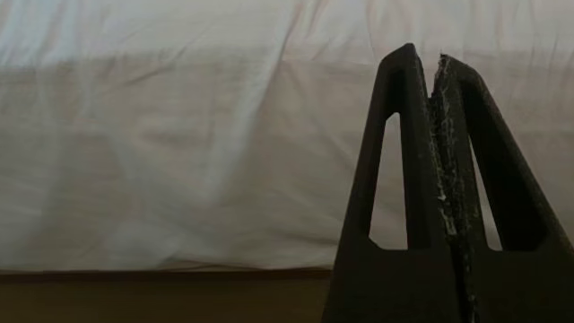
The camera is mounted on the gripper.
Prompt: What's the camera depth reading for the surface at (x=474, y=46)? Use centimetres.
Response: 36.7 centimeters

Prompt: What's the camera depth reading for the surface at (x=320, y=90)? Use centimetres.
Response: 39.9 centimeters

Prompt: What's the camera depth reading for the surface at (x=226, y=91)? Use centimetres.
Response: 41.6 centimeters

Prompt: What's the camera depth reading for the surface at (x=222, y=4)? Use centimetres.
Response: 41.6 centimeters

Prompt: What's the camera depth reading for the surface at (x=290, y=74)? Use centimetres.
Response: 39.9 centimeters

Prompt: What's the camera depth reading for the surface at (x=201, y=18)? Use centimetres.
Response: 41.5 centimeters

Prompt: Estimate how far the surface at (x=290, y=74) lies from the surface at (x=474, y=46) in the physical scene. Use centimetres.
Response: 12.8 centimeters

